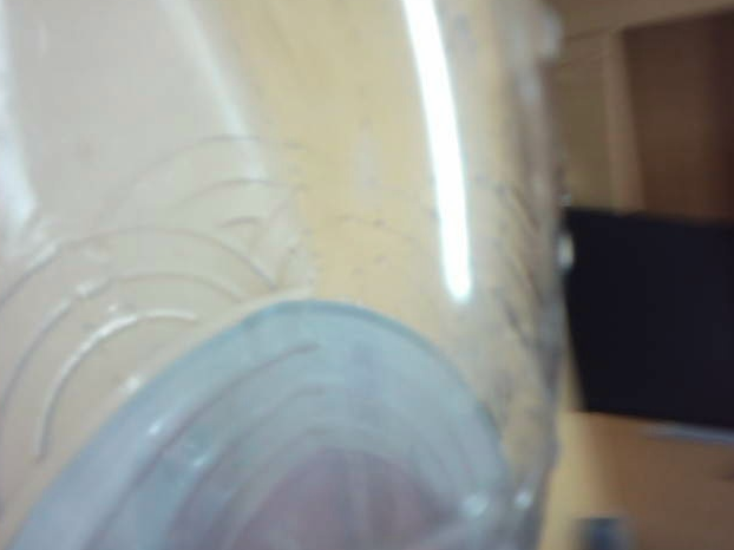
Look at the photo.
How much distance separates the camera from the point at (673, 52), in feet? 4.2
2 feet — is the point at (651, 130) closer than that to the camera? no
What's the depth of the point at (673, 100) in this frame, in feet? 4.3
How much distance separates the camera from the point at (708, 156), in feet? 4.4
What's the distance to the point at (647, 130) from the camera position, in feet? 4.5
